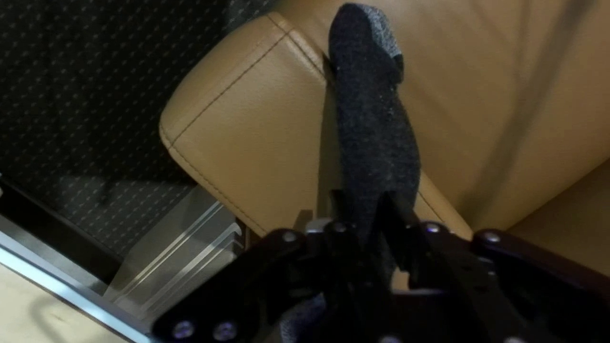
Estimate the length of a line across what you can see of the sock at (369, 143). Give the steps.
Physical span ≈ 4.1 cm
Endpoints: (340, 147), (414, 138)
Apparent span = √((414 − 340)² + (147 − 138)²) = 75 px
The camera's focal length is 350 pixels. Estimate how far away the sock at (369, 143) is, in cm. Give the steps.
Distance from the camera = focal length × physical span / apparent span = 350 × 4.1 / 75 = 19.1 cm
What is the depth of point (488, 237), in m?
0.120
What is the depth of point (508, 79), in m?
0.416
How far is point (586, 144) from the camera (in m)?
0.481
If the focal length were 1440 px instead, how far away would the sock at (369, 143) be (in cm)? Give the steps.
Distance from the camera = focal length × physical span / apparent span = 1440 × 4.1 / 75 = 78.7 cm
